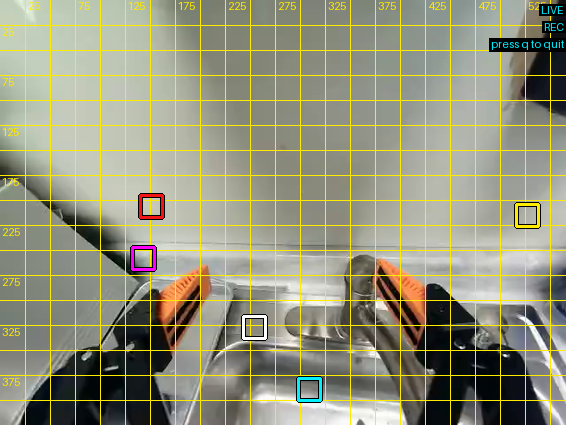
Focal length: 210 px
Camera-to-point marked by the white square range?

Roughly 16.4 inches from the viewpoint.

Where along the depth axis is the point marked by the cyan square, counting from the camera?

18.7 inches from the camera.

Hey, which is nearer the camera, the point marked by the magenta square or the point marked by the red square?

The point marked by the red square, by the look of it.

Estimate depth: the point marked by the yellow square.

Looks like 11.8 inches.

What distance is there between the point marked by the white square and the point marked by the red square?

Just about 11.9 inches.

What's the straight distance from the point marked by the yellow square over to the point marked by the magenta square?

About 28.2 inches apart.

